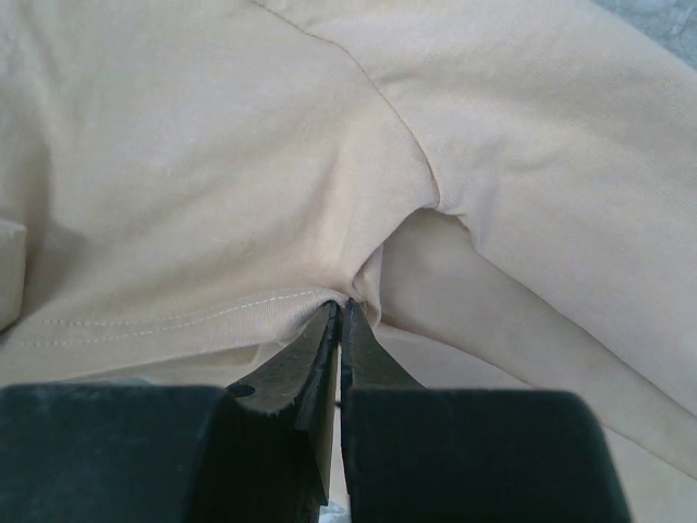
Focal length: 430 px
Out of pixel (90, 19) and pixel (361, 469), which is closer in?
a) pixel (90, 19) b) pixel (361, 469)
b
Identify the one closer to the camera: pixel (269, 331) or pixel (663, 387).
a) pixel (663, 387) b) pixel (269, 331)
b
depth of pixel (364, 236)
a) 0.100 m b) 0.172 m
b
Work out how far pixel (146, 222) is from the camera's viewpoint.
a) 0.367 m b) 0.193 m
b
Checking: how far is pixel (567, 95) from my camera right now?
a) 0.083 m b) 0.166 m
b
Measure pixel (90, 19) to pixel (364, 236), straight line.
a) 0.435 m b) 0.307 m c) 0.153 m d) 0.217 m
c
